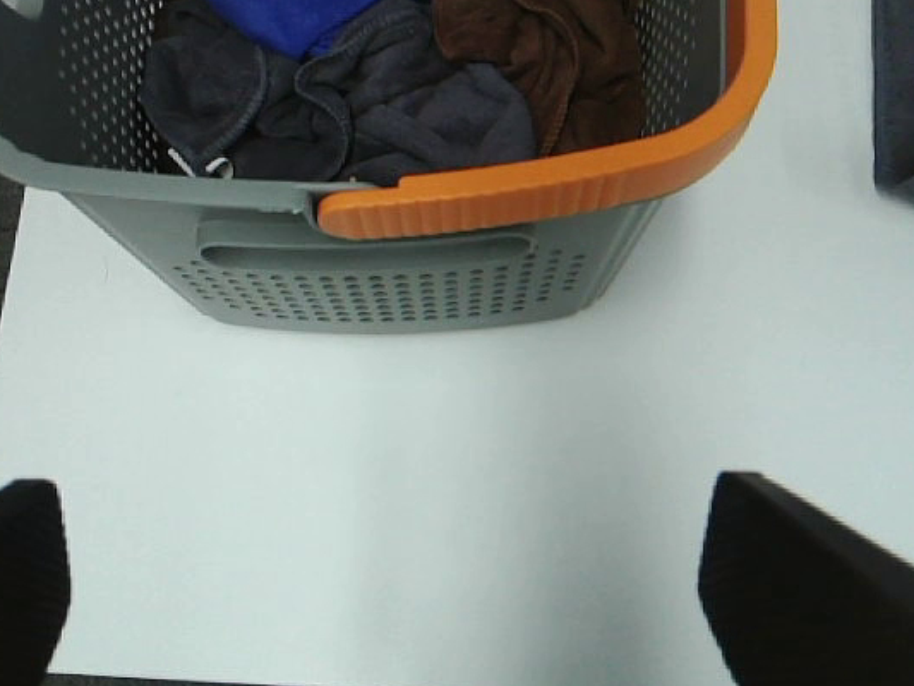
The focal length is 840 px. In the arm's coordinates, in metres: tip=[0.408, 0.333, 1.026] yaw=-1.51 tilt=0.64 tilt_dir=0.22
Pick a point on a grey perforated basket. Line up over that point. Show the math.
Grey perforated basket: pixel (47, 72)
Going straight down, the gripper lands at: (444, 544)
Gap right in the image ~ -0.146 m
Gap up in the image ~ 0.173 m
Image right, in the arm's axes = (cos(yaw), sin(yaw)) = (cos(-1.51), sin(-1.51)) = (0.061, -0.998)
Image up, in the arm's axes = (-sin(yaw), cos(yaw)) = (0.998, 0.061)
Move = gap right * image right + gap up * image up = -0.146 * (0.061, -0.998) + 0.173 * (0.998, 0.061) = (0.164, 0.156) m
Goal = tip + move = (0.408, 0.333) + (0.164, 0.156) = (0.572, 0.489) m
Distance to move = sqrt(0.164**2 + 0.156**2) = 0.226 m
Lined up already (within 0.02 m)? 0.226 >= 0.02, so no
